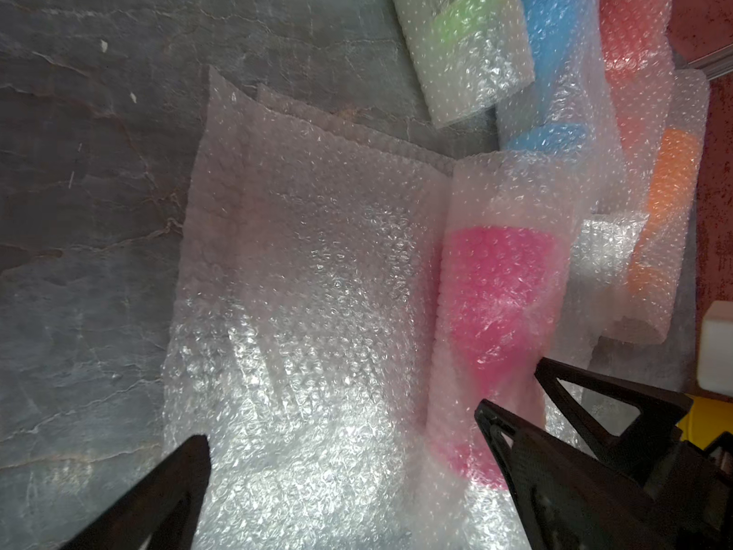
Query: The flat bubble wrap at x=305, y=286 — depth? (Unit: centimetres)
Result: roughly 22.6 cm
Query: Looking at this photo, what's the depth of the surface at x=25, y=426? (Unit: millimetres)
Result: roughly 157 mm
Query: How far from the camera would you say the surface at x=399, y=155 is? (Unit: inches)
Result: roughly 10.6 in
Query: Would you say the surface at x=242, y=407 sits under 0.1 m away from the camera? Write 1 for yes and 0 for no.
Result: 0
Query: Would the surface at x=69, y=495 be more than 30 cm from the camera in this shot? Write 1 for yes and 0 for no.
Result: 0
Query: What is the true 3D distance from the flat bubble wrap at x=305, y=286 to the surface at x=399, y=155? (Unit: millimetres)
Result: roughly 135 mm
